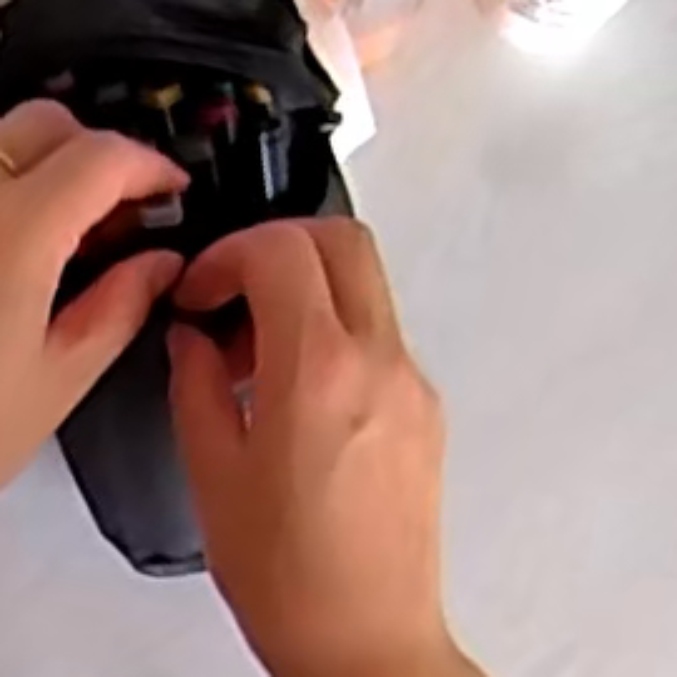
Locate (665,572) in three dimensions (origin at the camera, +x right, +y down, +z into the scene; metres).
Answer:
(0.125, 0.090, 0.565)

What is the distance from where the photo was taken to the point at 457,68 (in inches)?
23.19

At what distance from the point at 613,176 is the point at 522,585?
0.551 ft

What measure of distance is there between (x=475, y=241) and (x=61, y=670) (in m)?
0.231

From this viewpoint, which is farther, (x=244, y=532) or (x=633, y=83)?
(x=633, y=83)

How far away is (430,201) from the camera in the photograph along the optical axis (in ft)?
1.910

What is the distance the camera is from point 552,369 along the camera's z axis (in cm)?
58.0

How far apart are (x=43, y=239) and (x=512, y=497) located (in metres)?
0.261

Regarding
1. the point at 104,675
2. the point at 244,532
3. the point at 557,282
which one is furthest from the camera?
the point at 557,282

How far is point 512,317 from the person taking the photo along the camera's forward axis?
1.908 feet

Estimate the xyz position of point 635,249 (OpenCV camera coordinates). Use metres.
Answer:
(0.117, -0.035, 0.593)

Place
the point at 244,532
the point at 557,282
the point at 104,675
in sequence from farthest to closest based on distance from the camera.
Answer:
the point at 557,282 → the point at 104,675 → the point at 244,532

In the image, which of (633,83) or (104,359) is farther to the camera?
(633,83)

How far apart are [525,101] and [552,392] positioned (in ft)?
0.384

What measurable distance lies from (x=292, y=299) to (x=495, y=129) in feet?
0.759

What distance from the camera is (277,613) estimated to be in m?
0.371

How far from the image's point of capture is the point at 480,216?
0.586 m

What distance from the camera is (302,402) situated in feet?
1.214

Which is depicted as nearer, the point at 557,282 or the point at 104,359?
the point at 104,359

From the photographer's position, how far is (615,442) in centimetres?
57.5

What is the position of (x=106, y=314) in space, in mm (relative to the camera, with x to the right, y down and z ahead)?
(-63, -7, 390)

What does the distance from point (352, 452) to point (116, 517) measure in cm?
15.2

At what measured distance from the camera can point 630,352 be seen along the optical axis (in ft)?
1.920
